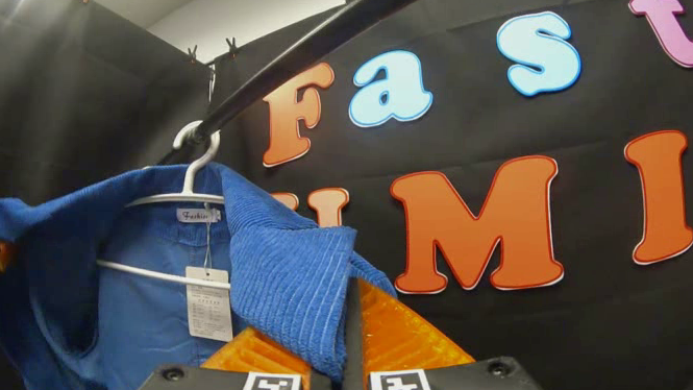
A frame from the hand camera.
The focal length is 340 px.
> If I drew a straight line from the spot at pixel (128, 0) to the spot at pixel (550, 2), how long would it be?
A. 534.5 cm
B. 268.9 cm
B
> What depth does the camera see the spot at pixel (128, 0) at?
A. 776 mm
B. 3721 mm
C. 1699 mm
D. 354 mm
C
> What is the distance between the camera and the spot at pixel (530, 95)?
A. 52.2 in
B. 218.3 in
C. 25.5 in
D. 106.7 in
C
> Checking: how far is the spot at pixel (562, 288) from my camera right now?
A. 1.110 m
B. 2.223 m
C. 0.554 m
C
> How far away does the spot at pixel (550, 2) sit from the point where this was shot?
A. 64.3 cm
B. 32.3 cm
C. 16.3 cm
A
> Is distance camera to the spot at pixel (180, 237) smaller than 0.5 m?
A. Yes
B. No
A
